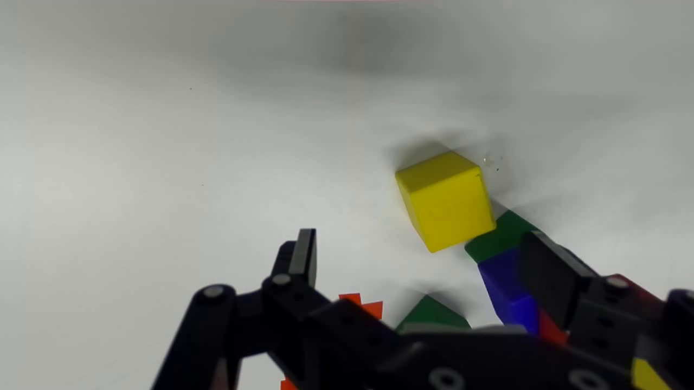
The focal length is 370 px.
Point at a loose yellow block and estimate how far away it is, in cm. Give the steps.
Position in the image: (452, 208)
Endpoints: (432, 158), (462, 241)
Apparent span = √((462 - 432)² + (241 - 158)²) = 88 px
True span ≈ 6.5 cm
Distance = focal length · true span / apparent span = 370 · 6.5 / 88 = 27.3 cm
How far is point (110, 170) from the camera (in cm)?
27.6
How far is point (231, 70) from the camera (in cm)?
26.1
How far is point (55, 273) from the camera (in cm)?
29.9
